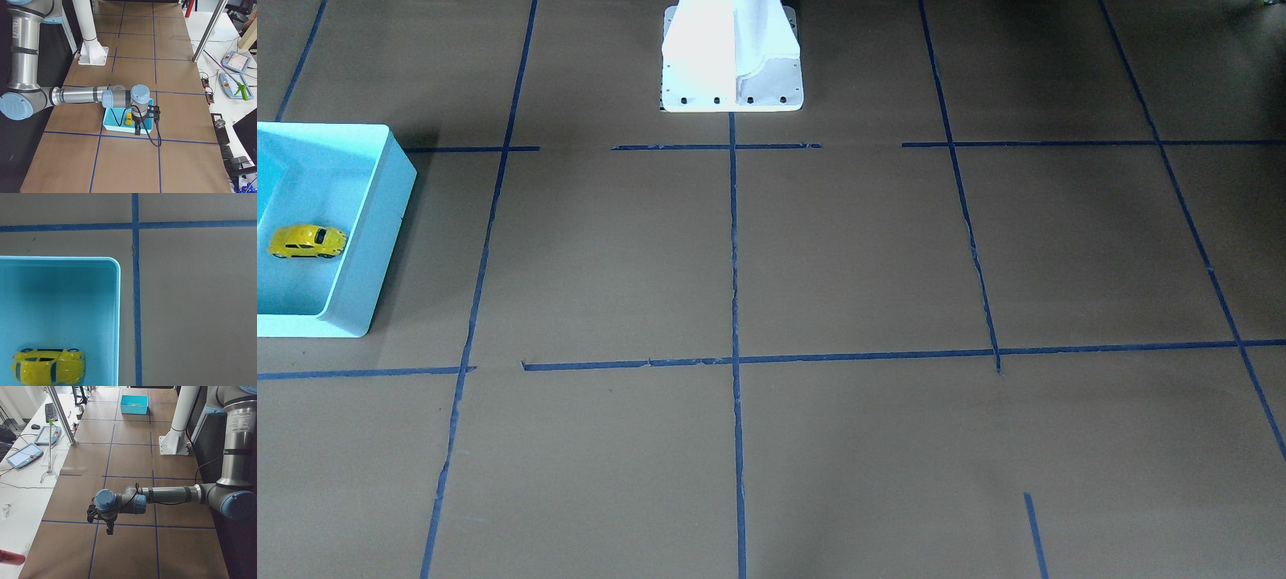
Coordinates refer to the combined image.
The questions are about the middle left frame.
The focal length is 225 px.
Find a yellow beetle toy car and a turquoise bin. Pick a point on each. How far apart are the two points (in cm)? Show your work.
Yellow beetle toy car: pixel (48, 366), depth ≈ 31.5 cm
Turquoise bin: pixel (118, 323), depth ≈ 35.5 cm
Offset across the image ≈ 10.8 cm
Depth offset = 35.5 − 31.5 = 4.0 cm
Straight-line distance = √(offset across the image² + depth offset²) = √(10.8² + 4.0²) = 11.5 cm
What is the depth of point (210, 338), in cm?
35.6
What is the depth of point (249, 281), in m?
0.357
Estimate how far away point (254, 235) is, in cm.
35.8
